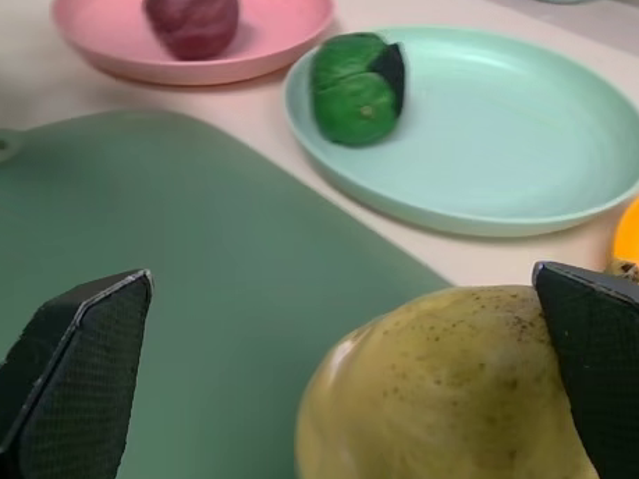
Find the difference in distance from the camera, the spot at (x=344, y=135) versus the pear at (x=462, y=439).
0.198 m.

